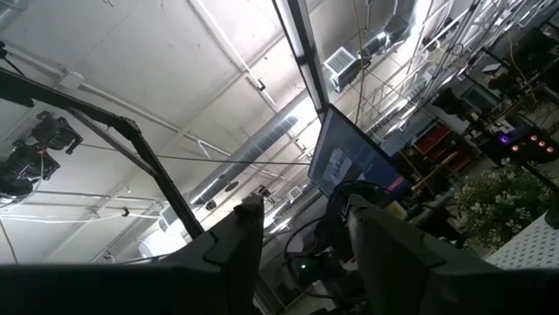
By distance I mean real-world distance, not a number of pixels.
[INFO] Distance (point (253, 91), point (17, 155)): 7.5 ft
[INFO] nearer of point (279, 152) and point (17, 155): Point (17, 155)
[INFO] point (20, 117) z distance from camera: 6.6 ft
